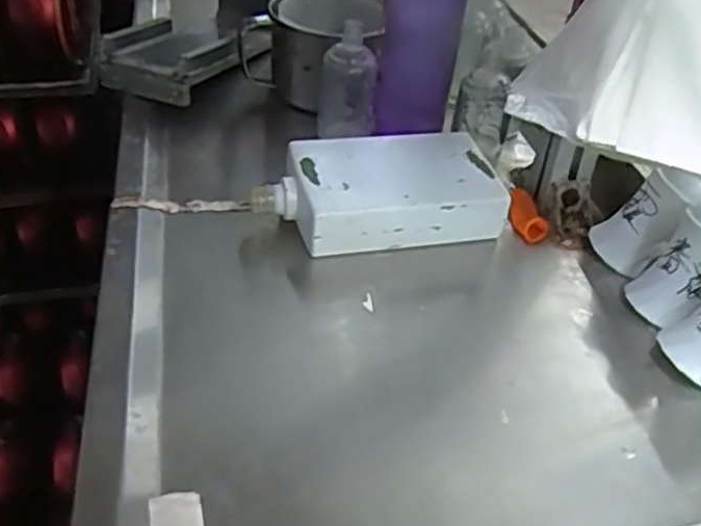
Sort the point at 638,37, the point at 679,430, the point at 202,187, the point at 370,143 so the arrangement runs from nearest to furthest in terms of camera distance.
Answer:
the point at 638,37
the point at 679,430
the point at 370,143
the point at 202,187

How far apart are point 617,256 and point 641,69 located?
0.704ft

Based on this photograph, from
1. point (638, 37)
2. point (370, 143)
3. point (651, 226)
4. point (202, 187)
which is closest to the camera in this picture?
point (638, 37)

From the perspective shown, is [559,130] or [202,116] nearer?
[559,130]

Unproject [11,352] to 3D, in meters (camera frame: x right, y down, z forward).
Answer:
(-0.483, 0.129, 1.050)

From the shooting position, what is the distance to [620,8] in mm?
398

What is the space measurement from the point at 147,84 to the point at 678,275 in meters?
0.532

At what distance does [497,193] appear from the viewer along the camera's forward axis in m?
0.604

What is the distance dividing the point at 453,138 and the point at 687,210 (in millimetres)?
217

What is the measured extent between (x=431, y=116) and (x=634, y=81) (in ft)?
1.150

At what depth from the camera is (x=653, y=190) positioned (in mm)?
568

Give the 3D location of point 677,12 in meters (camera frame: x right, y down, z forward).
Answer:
(0.184, -0.141, 0.398)

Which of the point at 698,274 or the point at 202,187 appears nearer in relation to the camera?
the point at 698,274

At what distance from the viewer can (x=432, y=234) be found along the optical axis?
59.9cm

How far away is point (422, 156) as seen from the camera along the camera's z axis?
629mm

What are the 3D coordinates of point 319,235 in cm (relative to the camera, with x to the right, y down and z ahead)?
(-2.4, -2.2, 57.1)

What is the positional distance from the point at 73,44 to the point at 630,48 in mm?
749

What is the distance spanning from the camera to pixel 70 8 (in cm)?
90.2

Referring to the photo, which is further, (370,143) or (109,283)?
(370,143)

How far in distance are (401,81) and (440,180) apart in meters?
0.170

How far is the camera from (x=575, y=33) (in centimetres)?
41.2

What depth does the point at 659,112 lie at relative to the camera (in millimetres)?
429

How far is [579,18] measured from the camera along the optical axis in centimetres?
40.9
